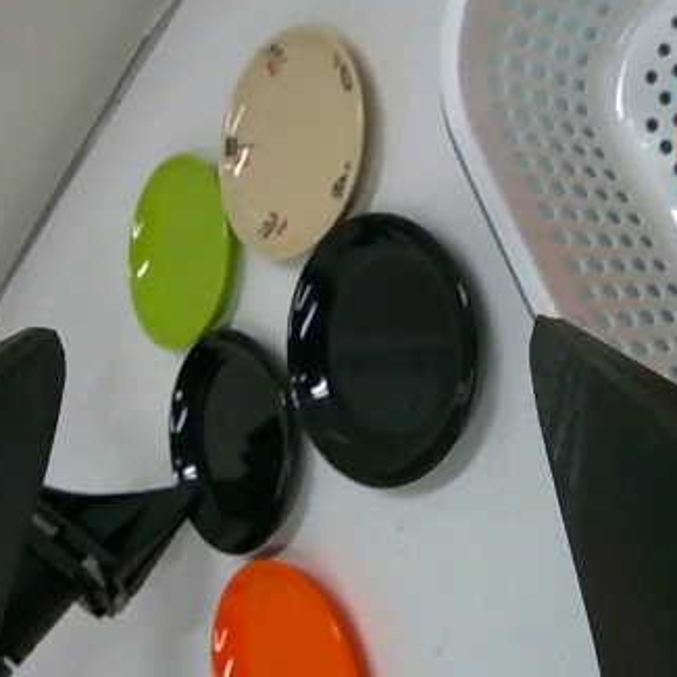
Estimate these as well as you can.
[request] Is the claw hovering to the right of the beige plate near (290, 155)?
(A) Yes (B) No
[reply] A
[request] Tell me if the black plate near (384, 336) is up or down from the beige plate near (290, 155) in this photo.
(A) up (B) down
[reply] B
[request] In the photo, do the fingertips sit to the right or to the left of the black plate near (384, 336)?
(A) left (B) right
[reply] A
